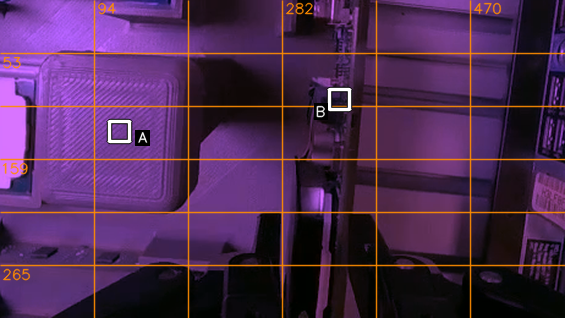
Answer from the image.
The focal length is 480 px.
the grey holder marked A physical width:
2.9 cm.
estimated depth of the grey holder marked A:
8.4 cm.
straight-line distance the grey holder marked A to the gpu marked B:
8.5 cm.
